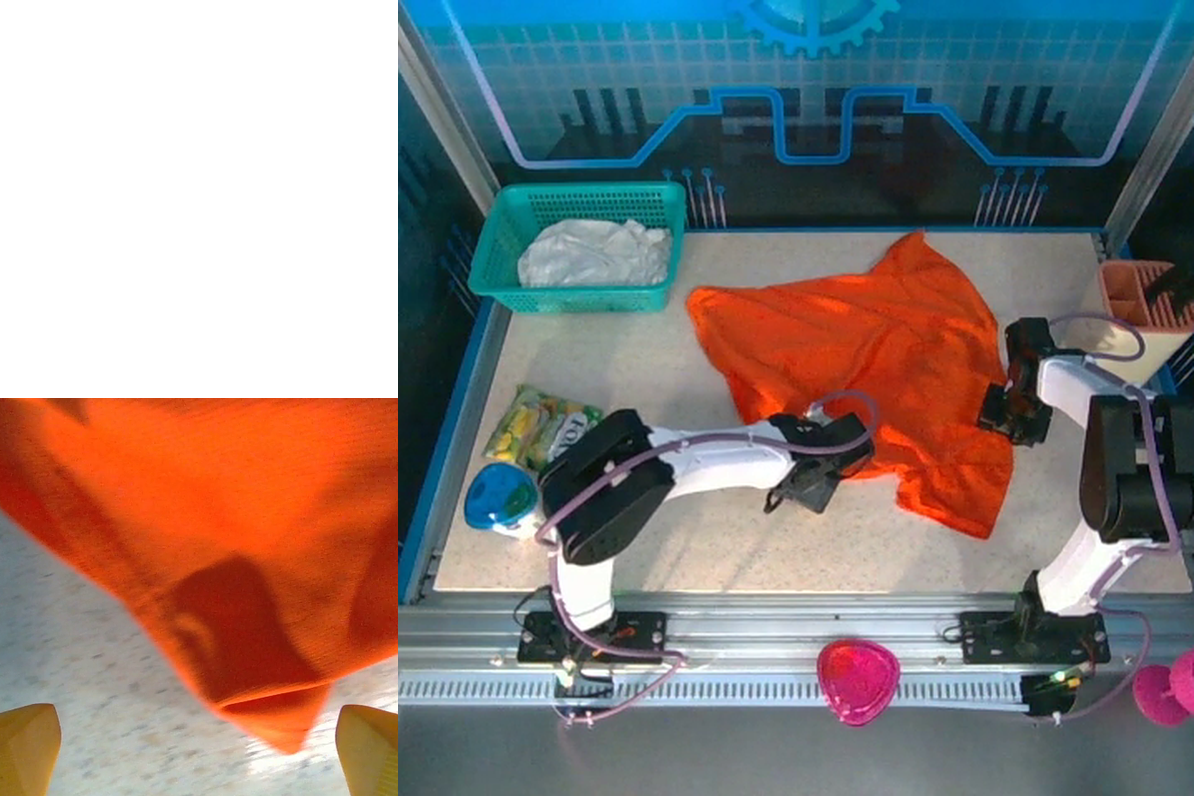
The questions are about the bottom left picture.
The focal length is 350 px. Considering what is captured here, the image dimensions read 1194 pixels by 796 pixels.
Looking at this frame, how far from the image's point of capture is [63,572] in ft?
0.52

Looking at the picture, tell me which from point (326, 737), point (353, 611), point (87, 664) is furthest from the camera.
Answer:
point (87, 664)

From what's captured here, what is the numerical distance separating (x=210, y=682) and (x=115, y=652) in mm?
51

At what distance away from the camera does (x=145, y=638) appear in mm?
151

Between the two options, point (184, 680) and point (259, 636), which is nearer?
point (259, 636)

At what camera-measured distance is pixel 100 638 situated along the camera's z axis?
157mm

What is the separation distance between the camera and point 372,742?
77mm

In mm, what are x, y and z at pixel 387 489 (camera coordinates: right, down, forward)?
(59, -34, 111)

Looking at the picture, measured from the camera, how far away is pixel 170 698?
15.1cm

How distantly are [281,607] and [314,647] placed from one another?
1.8cm

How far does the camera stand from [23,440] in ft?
0.49

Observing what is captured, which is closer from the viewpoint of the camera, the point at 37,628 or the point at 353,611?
the point at 353,611

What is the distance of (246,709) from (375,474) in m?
0.09

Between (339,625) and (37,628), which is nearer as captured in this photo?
(339,625)

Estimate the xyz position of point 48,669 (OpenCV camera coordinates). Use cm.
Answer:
(-7.2, 3.5, 16.6)

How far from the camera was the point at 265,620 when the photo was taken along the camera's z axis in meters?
0.12

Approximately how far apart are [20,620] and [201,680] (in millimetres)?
97

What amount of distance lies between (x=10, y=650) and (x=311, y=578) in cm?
14.5

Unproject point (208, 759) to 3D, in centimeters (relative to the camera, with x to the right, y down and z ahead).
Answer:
(0.4, 6.9, 15.0)

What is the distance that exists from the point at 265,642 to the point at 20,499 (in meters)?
0.12

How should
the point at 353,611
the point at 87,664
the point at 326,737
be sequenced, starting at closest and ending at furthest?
the point at 353,611 < the point at 326,737 < the point at 87,664

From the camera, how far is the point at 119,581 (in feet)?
0.48

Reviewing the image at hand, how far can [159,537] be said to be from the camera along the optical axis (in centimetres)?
13.9
